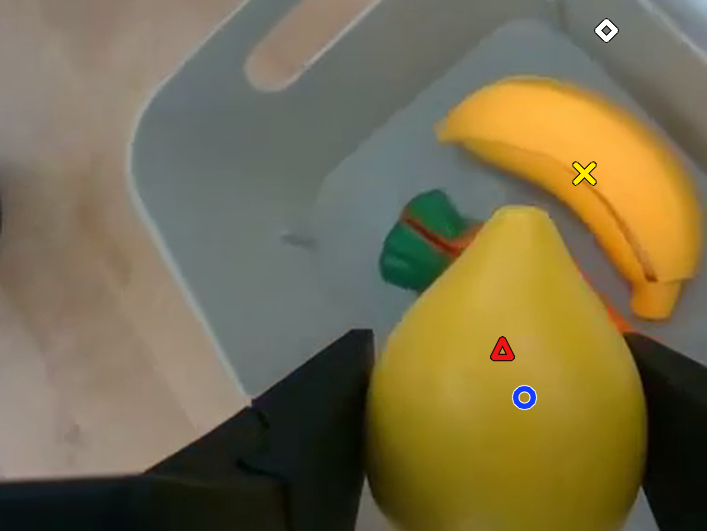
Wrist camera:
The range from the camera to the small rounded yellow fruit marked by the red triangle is 3 inches.
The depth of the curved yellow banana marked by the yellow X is 6 inches.
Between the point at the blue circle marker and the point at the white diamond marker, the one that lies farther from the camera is the point at the white diamond marker.
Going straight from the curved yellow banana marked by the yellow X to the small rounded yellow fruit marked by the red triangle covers 4 inches.
